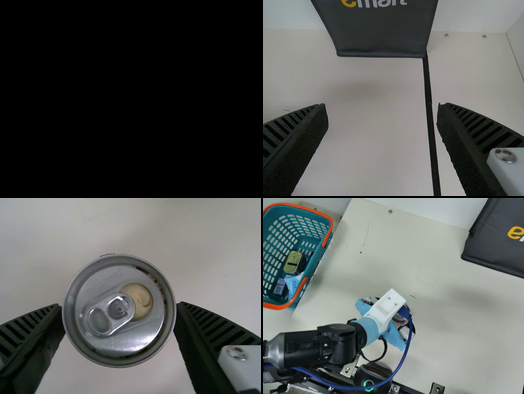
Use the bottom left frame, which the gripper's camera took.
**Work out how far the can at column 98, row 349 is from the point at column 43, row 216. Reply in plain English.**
The direct distance between the can at column 98, row 349 and the point at column 43, row 216 works out to 23.8 cm.

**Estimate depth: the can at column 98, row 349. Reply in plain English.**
In this image, the depth of the can at column 98, row 349 is roughly 9.7 cm.

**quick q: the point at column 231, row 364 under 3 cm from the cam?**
No.

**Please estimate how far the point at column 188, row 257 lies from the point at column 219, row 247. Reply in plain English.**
The direct distance between the point at column 188, row 257 and the point at column 219, row 247 works out to 5.7 cm.

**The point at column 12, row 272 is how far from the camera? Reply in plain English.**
The point at column 12, row 272 sits 22.5 cm from the camera.

